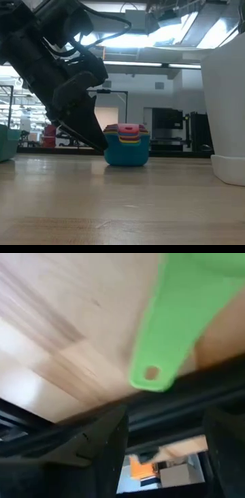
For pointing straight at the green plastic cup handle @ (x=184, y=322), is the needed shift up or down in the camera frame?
Up.
